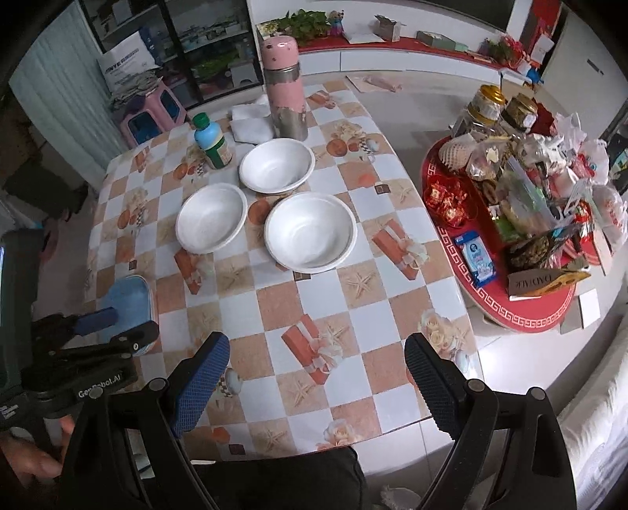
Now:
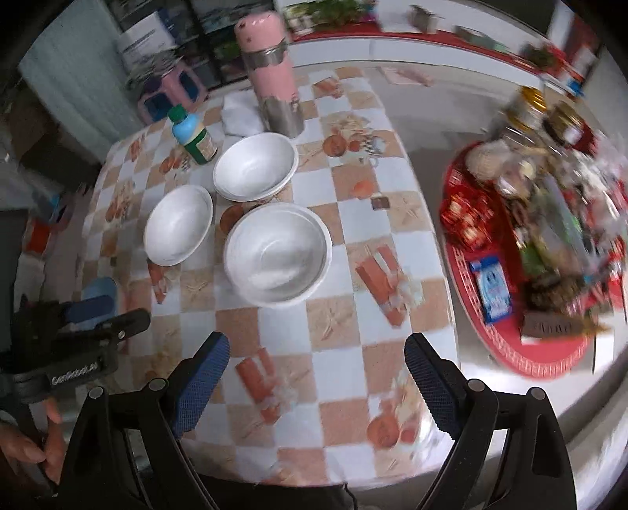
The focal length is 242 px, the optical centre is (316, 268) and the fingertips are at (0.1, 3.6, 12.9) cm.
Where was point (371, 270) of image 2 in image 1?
[384, 239]
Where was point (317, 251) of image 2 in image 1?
[343, 228]
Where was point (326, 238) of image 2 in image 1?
[350, 216]
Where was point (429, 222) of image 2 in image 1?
[421, 201]
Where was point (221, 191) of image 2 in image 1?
[249, 186]
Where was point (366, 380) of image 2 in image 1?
[397, 328]
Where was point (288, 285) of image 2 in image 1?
[319, 258]
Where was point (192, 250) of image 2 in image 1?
[233, 236]
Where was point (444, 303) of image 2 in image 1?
[444, 259]
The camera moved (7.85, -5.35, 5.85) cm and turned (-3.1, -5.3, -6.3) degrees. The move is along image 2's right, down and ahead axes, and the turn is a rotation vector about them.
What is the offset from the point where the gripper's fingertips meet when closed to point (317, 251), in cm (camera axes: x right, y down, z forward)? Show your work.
Same point in image 1: (343, 228)
Lens distortion: small
Without the rotation = (343, 228) rotated by (3.1, 5.3, 6.3) degrees = (371, 218)
Parallax in x = 371 − 317 = 54 px
Pixels from centre = 371 − 316 = 55 px
Depth = (focal length × move right − pixels from centre × move ahead) ÷ parallax = (242 × 7.85 − 55 × 5.85) ÷ 54 = (1899.7 − 321.75) ÷ 54 = 1577.95 ÷ 54 = 29.2 cm
Right of the camera = (x − centre x) × depth ÷ focal length = (317 − 316) × 29.2 ÷ 242 = 0.1 cm
Down from the camera = (y − centre y) × depth ÷ focal length = (251 − 268) × 29.2 ÷ 242 = -2.1 cm
Offset = (right, down, depth) − fingertips = (0.1, -2.1, 29.2) − (0.1, 3.6, 12.9) = (0.0, -5.7, 16.3) cm
Between the fingers? no
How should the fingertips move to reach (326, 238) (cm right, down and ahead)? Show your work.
Same point in image 1: (350, 216)
Lens distortion: small
Without the rotation = (350, 216) rotated by (3.1, 5.3, 6.3) degrees = (380, 206)
Parallax in x = 380 − 326 = 54 px
Pixels from centre = 380 − 316 = 64 px
Depth = (focal length × move right − pixels from centre × move ahead) ÷ parallax = (242 × 7.85 − 64 × 5.85) ÷ 54 = (1899.7 − 374.4) ÷ 54 = 1525.3 ÷ 54 = 28.2 cm
Right of the camera = (x − centre x) × depth ÷ focal length = (326 − 316) × 28.2 ÷ 242 = 1.2 cm
Down from the camera = (y − centre y) × depth ÷ focal length = (238 − 268) × 28.2 ÷ 242 = -3.5 cm
Offset = (right, down, depth) − fingertips = (1.2, -3.5, 28.2) − (0.1, 3.6, 12.9) = (1.1, -7.1, 15.3) cm
Between the fingers? no
